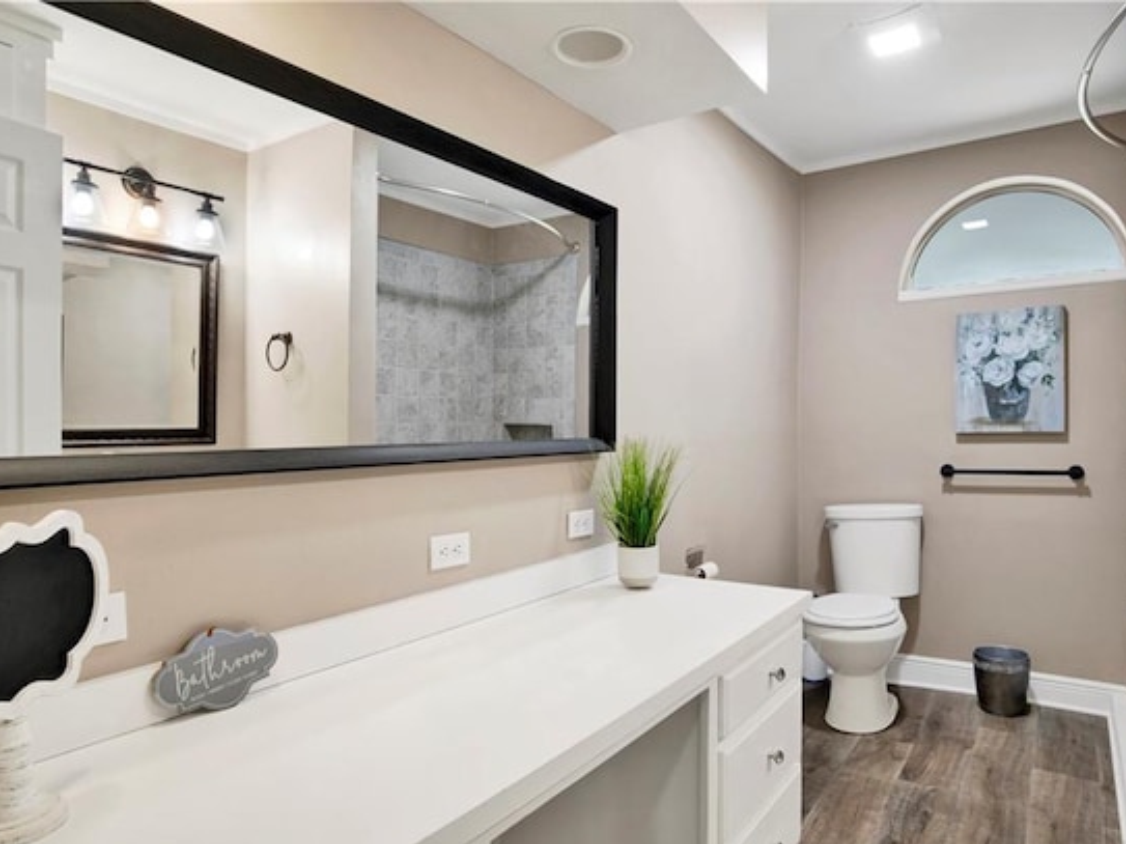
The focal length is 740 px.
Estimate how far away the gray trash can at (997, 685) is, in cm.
317.0
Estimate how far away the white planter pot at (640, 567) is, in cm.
209.2
